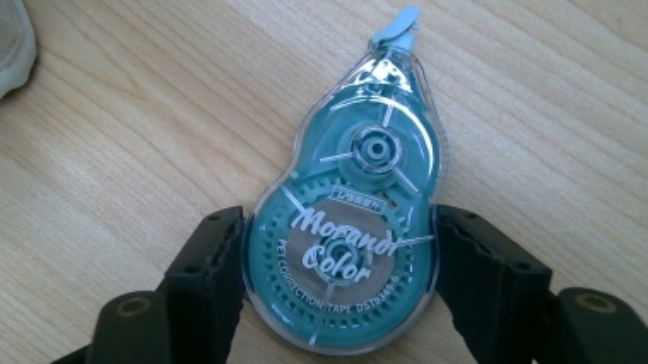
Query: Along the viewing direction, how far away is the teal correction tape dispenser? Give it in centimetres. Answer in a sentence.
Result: The teal correction tape dispenser has a depth from the camera of 8.1 centimetres.
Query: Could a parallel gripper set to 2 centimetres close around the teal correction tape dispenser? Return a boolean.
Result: false
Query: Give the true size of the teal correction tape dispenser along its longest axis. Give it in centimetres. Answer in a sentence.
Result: At full length, the teal correction tape dispenser measures close to 6.6 centimetres.
